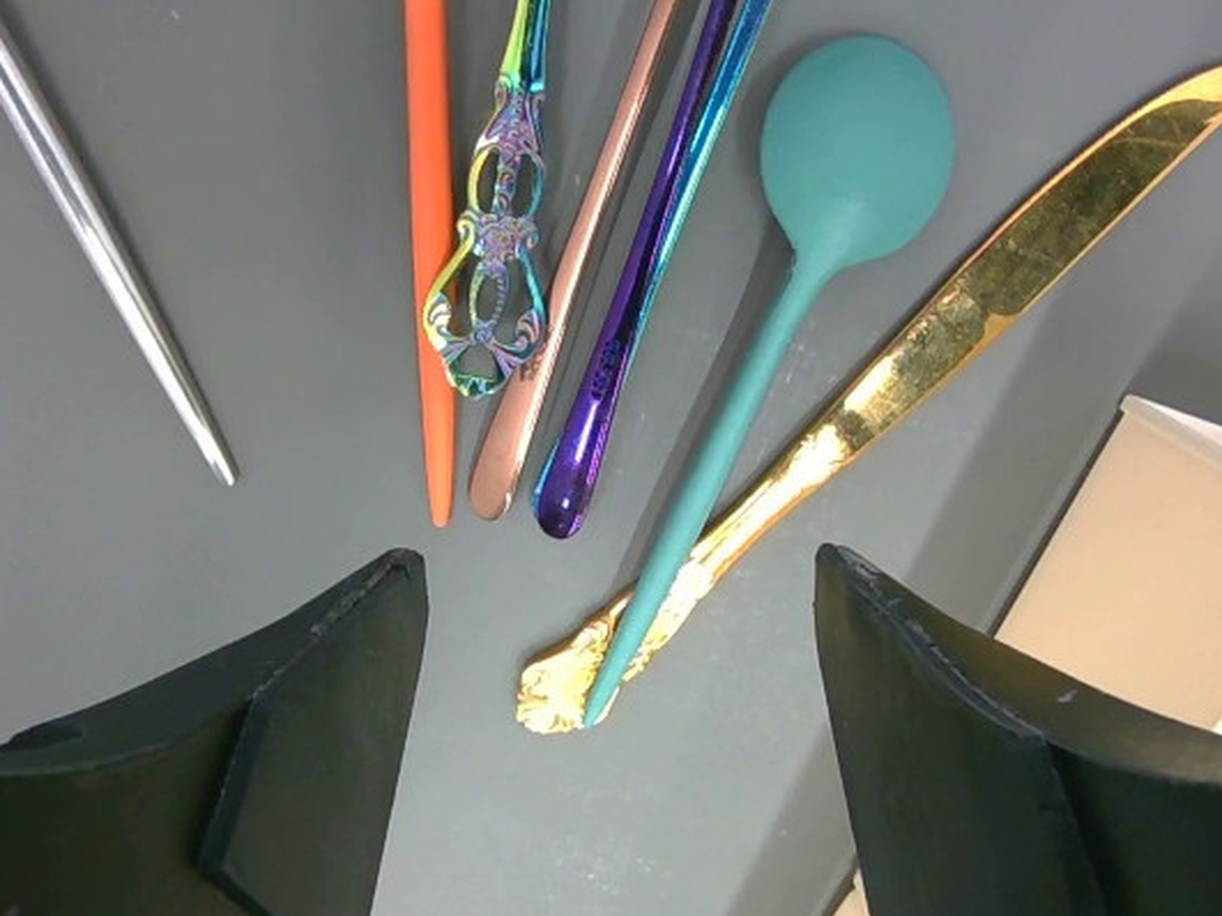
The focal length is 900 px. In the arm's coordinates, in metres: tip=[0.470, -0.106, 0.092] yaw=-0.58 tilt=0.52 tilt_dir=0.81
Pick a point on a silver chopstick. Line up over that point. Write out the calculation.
Silver chopstick: at (3, 65)
Going straight down, the gripper lands at: (590, 442)
Offset right in the image ≈ -0.112 m
Offset up in the image ≈ 0.081 m
Image right, in the arm's axes = (cos(yaw), sin(yaw)) = (cos(-0.58), sin(-0.58)) = (0.836, -0.548)
Image up, in the arm's axes = (-sin(yaw), cos(yaw)) = (0.548, 0.836)
Move = offset right · image right + offset up · image up = -0.112 · (0.836, -0.548) + 0.081 · (0.548, 0.836) = (-0.049, 0.129) m
Target = tip + move = (0.470, -0.106) + (-0.049, 0.129) = (0.421, 0.023) m
Distance to move = √((-0.049)² + 0.129²) = 0.138 m
Already lined up (within 0.02 m)? 0.138 ≥ 0.02, so no
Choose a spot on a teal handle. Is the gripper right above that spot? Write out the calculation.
Teal handle: at (693, 507)
Going straight down, the gripper lands at: (590, 442)
Offset right in the image ≈ 0.023 m
Offset up in the image ≈ -0.017 m
Image right, in the arm's axes = (cos(yaw), sin(yaw)) = (cos(-0.58), sin(-0.58)) = (0.836, -0.548)
Image up, in the arm's axes = (-sin(yaw), cos(yaw)) = (0.548, 0.836)
Move = offset right · image right + offset up · image up = 0.023 · (0.836, -0.548) + (-0.017) · (0.548, 0.836) = (0.010, -0.027) m
Target = tip + move = (0.470, -0.106) + (0.010, -0.027) = (0.480, -0.133) m
Distance to move = √(0.010² + (-0.027)²) = 0.029 m
Lined up (within 0.02 m)? 0.029 ≥ 0.02, so no
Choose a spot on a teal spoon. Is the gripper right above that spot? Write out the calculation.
Teal spoon: at (857, 130)
Going straight down, the gripper lands at: (590, 442)
Offset right in the image ≈ 0.054 m
Offset up in the image ≈ 0.068 m
Image right, in the arm's axes = (cos(yaw), sin(yaw)) = (cos(-0.58), sin(-0.58)) = (0.836, -0.548)
Image up, in the arm's axes = (-sin(yaw), cos(yaw)) = (0.548, 0.836)
Move = offset right · image right + offset up · image up = 0.054 · (0.836, -0.548) + 0.068 · (0.548, 0.836) = (0.082, 0.027) m
Target = tip + move = (0.470, -0.106) + (0.082, 0.027) = (0.552, -0.079) m
Distance to move = √(0.082² + 0.027²) = 0.086 m
Lined up (within 0.02 m)? 0.086 ≥ 0.02, so no
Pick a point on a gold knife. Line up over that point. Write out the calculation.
Gold knife: at (1082, 203)
Going straight down, the gripper lands at: (590, 442)
Offset right in the image ≈ 0.110 m
Offset up in the image ≈ 0.052 m
Image right, in the arm's axes = (cos(yaw), sin(yaw)) = (cos(-0.58), sin(-0.58)) = (0.836, -0.548)
Image up, in the arm's axes = (-sin(yaw), cos(yaw)) = (0.548, 0.836)
Move = offset right · image right + offset up · image up = 0.110 · (0.836, -0.548) + 0.052 · (0.548, 0.836) = (0.120, -0.017) m
Target = tip + move = (0.470, -0.106) + (0.120, -0.017) = (0.590, -0.123) m
Distance to move = √(0.120² + (-0.017)²) = 0.121 m
Already lined up (within 0.02 m)? 0.121 ≥ 0.02, so no
